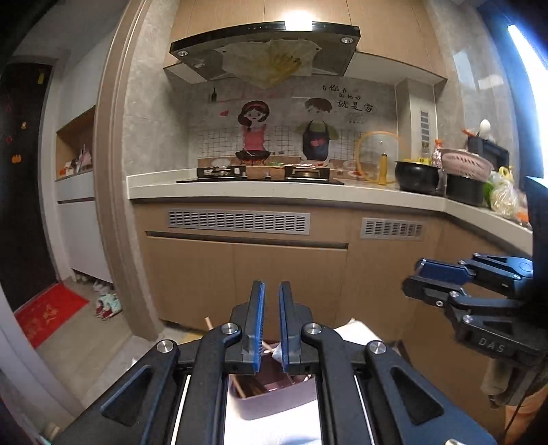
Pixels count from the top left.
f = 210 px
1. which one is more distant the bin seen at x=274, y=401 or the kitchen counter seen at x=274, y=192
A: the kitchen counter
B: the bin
A: the kitchen counter
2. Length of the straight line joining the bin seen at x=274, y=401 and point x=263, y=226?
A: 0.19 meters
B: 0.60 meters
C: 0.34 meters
B: 0.60 meters
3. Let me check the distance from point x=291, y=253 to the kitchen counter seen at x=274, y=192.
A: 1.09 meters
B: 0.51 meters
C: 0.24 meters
C: 0.24 meters
